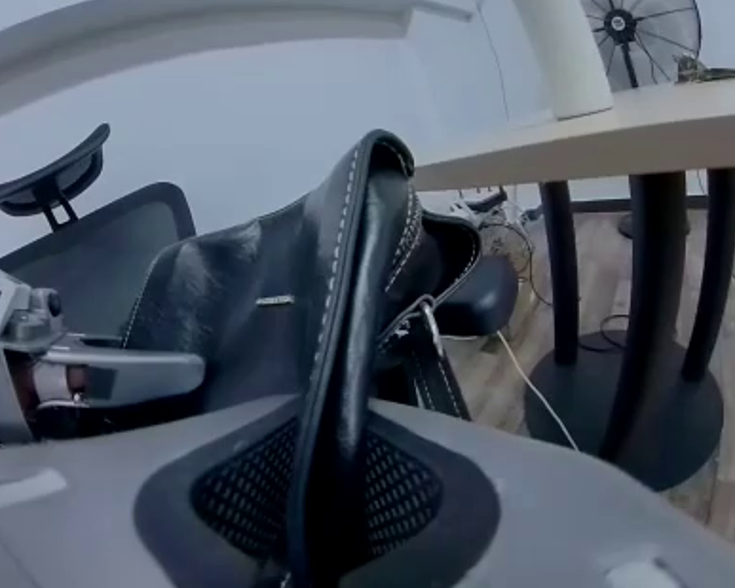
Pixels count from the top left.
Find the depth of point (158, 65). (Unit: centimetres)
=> around 54.8 cm
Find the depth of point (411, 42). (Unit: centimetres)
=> around 113.9 cm
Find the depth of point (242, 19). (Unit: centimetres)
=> around 66.2 cm
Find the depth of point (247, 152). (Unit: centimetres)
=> around 78.5 cm
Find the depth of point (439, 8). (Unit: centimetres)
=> around 109.2 cm
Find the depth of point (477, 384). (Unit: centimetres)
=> around 92.0 cm
